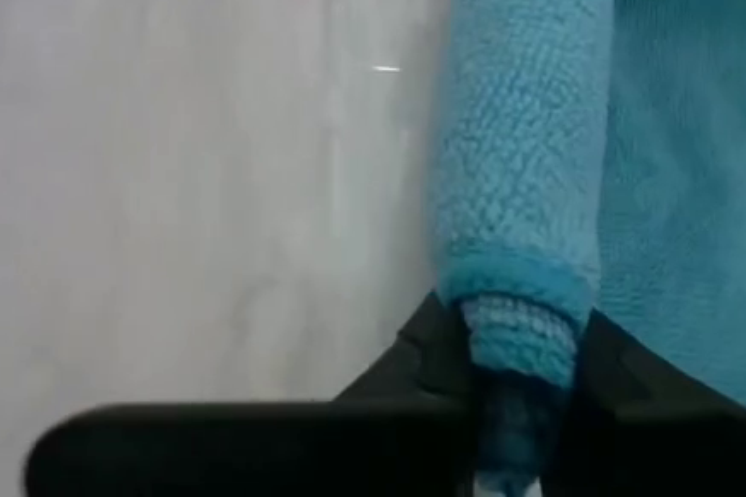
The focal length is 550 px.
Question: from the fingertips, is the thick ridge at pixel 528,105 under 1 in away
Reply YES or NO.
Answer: NO

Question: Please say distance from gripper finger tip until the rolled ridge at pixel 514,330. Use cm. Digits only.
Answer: 3.9

